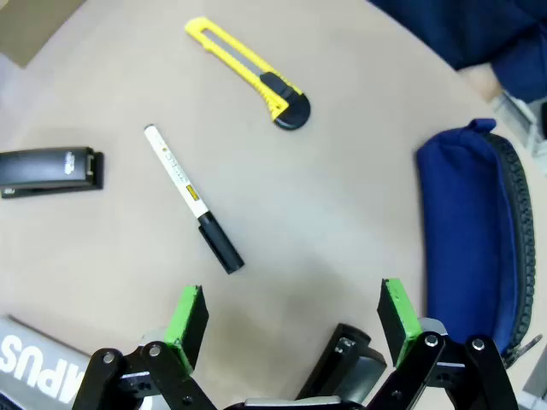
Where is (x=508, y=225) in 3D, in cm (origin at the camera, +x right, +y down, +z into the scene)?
(17.8, 1.1, 18.9)

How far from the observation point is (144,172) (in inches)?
9.42

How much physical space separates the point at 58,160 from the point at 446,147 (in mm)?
318

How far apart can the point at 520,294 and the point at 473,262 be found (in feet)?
0.17

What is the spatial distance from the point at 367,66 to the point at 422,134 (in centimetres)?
8.6

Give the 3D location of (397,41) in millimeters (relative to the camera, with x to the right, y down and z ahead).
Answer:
(135, -184, 284)

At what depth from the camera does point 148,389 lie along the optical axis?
8.7cm

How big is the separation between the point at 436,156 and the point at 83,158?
0.29 metres

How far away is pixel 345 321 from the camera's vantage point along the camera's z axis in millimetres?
248

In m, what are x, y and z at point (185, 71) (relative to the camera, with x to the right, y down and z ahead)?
(-0.078, -0.125, 0.252)

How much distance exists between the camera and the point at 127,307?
22.7 cm

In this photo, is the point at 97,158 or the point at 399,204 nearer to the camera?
the point at 97,158

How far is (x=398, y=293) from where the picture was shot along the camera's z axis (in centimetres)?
11.9

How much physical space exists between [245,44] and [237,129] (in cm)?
8.7

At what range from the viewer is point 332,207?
0.26 m

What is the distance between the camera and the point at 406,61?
0.28 m

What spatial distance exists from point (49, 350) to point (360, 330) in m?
0.28

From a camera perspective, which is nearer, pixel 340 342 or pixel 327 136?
pixel 340 342

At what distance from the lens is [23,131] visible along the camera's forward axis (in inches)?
8.91

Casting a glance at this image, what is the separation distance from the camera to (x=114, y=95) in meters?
0.24
